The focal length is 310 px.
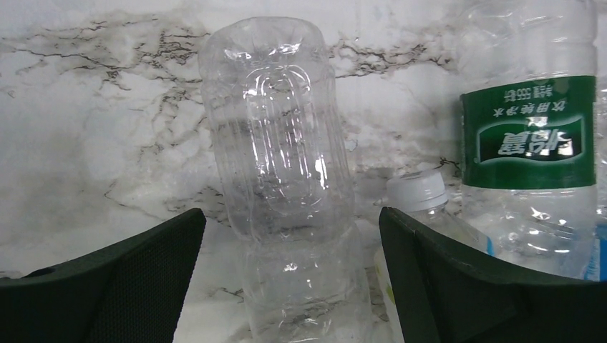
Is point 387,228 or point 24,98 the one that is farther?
point 24,98

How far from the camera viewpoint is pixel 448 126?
0.678 feet

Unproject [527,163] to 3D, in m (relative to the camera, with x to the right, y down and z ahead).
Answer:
(0.113, -0.006, 0.157)

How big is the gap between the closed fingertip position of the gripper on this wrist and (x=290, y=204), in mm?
41

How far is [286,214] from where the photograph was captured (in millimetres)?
189

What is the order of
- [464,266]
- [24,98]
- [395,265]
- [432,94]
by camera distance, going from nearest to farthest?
1. [464,266]
2. [395,265]
3. [24,98]
4. [432,94]

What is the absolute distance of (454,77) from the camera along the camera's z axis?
8.11 inches

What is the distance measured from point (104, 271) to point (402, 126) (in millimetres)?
177

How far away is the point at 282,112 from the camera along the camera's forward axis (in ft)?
0.609

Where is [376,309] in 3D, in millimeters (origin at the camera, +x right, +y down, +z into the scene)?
(46, 88, 203)

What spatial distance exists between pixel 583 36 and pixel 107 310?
0.231m

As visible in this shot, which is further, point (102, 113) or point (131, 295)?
point (102, 113)

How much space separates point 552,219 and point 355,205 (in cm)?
10.5

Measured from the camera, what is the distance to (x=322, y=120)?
0.626 feet

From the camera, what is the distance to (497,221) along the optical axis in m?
0.179

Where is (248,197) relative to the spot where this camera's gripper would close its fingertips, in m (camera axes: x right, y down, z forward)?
(-0.028, -0.005, 0.036)

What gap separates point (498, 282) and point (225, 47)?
0.561ft

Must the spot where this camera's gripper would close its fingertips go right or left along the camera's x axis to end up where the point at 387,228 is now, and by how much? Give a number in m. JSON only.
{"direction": "right", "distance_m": 0.043}

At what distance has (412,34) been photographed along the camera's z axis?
7.86 inches

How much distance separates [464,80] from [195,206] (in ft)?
0.628

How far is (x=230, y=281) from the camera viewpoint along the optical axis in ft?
0.610

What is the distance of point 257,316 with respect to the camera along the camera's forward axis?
19.0 centimetres

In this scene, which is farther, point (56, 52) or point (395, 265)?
point (56, 52)

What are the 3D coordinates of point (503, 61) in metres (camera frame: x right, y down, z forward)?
(0.117, -0.067, 0.182)

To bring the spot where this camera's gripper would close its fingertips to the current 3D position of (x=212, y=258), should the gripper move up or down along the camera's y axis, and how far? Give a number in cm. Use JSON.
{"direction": "down", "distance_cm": 3.1}

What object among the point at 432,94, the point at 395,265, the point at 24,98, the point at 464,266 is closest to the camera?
the point at 464,266

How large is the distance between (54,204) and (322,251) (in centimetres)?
15.3
